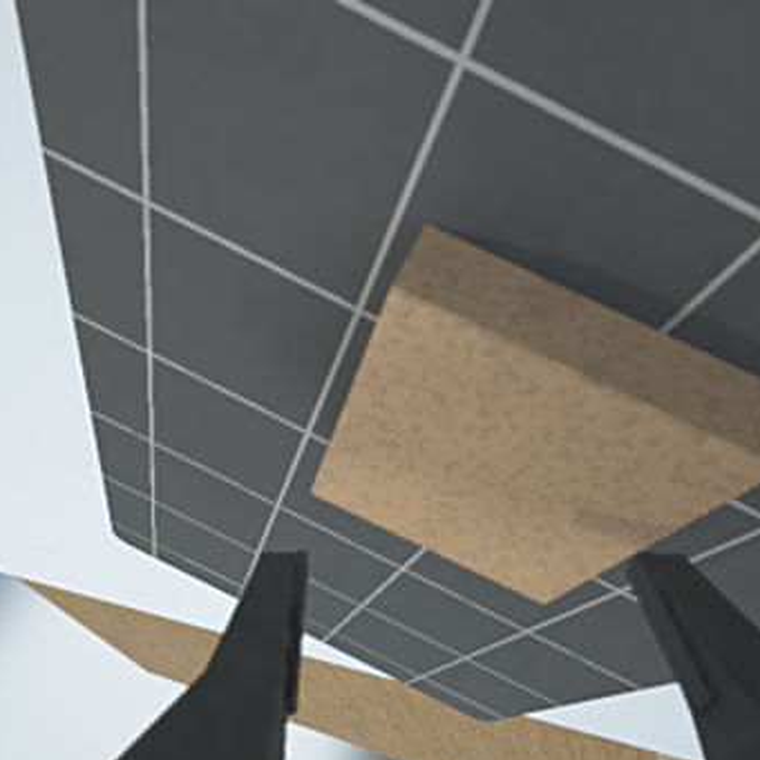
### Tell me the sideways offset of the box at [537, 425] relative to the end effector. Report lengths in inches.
right 0.5 in

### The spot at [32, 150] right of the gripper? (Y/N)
N

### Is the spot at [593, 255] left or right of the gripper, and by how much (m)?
right 0.021 m

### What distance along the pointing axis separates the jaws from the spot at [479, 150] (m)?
0.033 m

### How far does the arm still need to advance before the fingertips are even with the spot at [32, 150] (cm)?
7.4 cm

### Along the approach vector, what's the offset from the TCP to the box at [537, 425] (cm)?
1.4 cm

